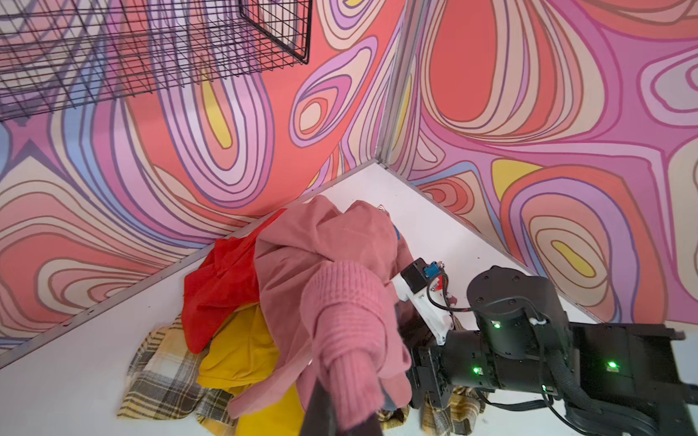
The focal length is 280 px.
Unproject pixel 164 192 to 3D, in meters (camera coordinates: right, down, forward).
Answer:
(-0.317, -0.041, 0.468)

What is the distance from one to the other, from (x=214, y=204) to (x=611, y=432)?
0.608 m

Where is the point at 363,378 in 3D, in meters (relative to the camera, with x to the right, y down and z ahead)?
(0.004, 0.038, 0.070)

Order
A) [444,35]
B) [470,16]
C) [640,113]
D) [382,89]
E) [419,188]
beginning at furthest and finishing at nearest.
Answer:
[419,188], [382,89], [444,35], [470,16], [640,113]

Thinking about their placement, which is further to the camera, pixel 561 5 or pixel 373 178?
pixel 373 178

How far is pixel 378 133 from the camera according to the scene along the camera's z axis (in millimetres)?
812

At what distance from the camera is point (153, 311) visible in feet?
1.537

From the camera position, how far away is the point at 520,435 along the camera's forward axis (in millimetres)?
425

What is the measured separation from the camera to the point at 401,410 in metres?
0.384

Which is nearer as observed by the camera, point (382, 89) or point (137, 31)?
point (137, 31)

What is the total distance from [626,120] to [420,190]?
450 mm

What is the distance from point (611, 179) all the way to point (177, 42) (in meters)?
0.717

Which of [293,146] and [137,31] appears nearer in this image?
[137,31]

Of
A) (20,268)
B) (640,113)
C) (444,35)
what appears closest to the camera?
(20,268)

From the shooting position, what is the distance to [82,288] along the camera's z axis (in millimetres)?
450

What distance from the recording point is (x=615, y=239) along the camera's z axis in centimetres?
53.9

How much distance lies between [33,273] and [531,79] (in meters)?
0.866

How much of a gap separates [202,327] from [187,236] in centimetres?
21.3

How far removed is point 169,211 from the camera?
491mm

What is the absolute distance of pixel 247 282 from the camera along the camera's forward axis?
0.419 metres

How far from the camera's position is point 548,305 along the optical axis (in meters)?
0.244

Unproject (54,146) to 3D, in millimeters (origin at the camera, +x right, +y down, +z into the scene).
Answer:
(-374, -85, 340)

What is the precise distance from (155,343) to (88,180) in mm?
247
